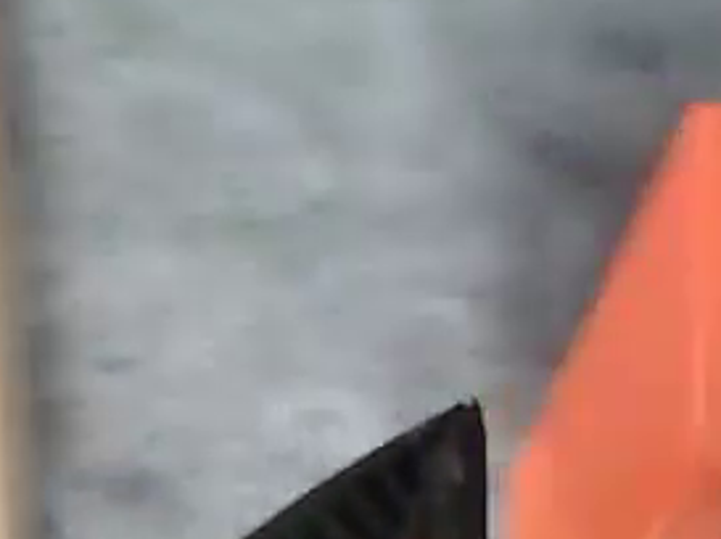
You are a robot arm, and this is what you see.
Distance from the point at (x=64, y=141) to the point at (x=38, y=159)? Report lengths in centimetres. Reply in plain English. Answer: Between the point at (x=38, y=159) and the point at (x=64, y=141), the distance is 0.4 cm.
What depth does the camera see the point at (x=30, y=180) at? Report lengths in centimetres. Reply in plain English. Answer: The range from the camera to the point at (x=30, y=180) is 12.7 cm.
please estimate depth for the point at (x=489, y=196)
Report lengths in centimetres. Reply in plain English. Answer: The camera depth at the point at (x=489, y=196) is 11.9 cm.
I want to know how far the point at (x=96, y=516) is from the camera. Report lengths in centimetres. Reply in plain English. Answer: The point at (x=96, y=516) appears at a camera distance of 14.3 cm.
In this picture, how far from the camera is the point at (x=38, y=159)? Report lengths in centimetres. Reply in plain English. Answer: The camera sees the point at (x=38, y=159) at a depth of 12.6 cm.
